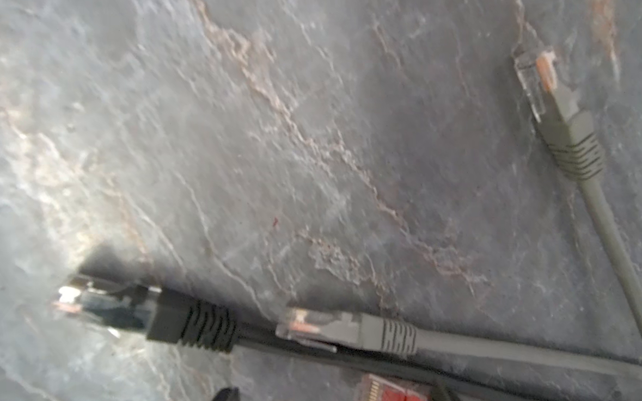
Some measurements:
How far into the scene is the spot at pixel <559, 3>, counting from the camera?
Answer: 11.3cm
Check whether the distance from the camera to the spot at pixel <66, 134> is below 5cm. Reply YES or NO.
Answer: NO
Next, the distance between the spot at pixel <635, 171> and the spot at pixel <559, 3>.
Answer: 6.9cm
Does the camera see the spot at pixel <71, 115> from a shorter distance than the spot at pixel <635, 171>? Reply YES or NO.
Answer: YES
What's the depth to the spot at pixel <445, 302>?
Answer: 12.7cm
how much further back is the spot at pixel <507, 87> compared to the spot at pixel <122, 291>
Answer: 2.4cm
